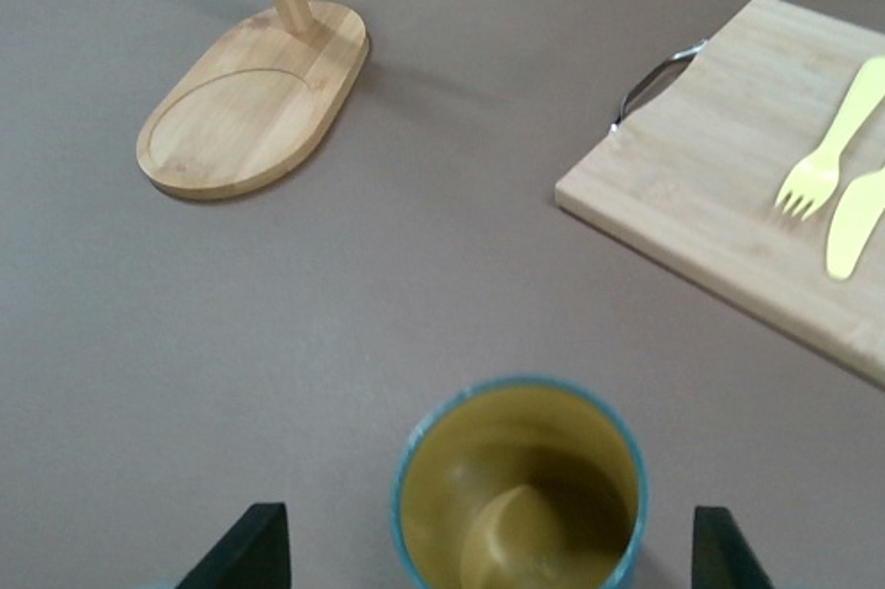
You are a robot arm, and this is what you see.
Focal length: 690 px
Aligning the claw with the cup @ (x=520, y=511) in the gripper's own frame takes 0.4 cm right and 5.0 cm down.
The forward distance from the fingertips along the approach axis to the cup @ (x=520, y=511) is 13.6 cm.
